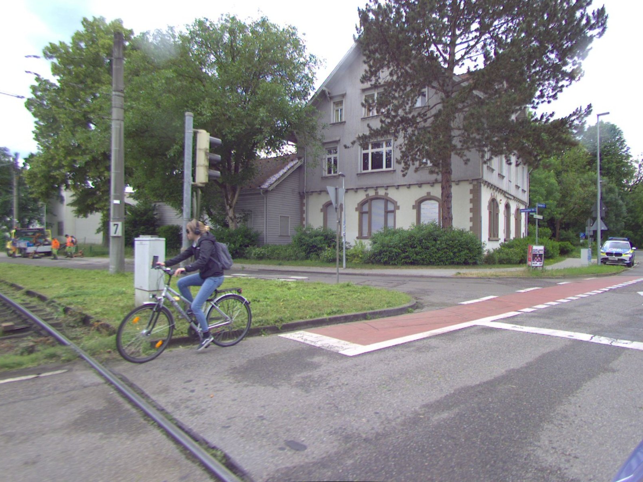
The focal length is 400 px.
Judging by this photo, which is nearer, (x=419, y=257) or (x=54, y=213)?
(x=419, y=257)

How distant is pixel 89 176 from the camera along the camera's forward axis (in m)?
42.8

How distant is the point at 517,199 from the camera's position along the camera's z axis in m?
31.4

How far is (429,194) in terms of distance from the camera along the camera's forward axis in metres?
24.0

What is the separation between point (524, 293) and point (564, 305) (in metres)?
2.24

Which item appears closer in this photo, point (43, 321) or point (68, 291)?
point (43, 321)

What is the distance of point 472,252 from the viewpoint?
19680mm

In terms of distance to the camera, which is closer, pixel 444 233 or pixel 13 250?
pixel 444 233

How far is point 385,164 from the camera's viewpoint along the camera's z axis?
103ft

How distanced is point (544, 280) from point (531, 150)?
6481mm

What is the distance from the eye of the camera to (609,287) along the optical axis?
12.2 metres

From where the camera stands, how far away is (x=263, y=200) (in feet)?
90.1

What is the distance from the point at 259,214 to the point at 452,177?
43.5ft

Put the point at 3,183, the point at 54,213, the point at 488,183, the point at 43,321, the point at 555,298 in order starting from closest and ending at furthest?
the point at 43,321
the point at 555,298
the point at 488,183
the point at 3,183
the point at 54,213

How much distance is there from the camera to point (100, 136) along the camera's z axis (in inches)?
891

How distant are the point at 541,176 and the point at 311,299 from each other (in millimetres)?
42579

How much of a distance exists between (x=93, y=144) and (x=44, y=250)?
51.9 feet

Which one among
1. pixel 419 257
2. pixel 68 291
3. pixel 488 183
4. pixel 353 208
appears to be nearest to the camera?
pixel 68 291

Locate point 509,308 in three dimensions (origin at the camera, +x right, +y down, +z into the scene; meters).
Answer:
(4.18, 1.44, 8.68)

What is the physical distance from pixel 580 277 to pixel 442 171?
8.05 meters

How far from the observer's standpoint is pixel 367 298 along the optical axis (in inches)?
356

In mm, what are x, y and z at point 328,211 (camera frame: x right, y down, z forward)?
(528, -2016, 28789)

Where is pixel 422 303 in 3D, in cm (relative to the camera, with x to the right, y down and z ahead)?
(252, 150, 985)
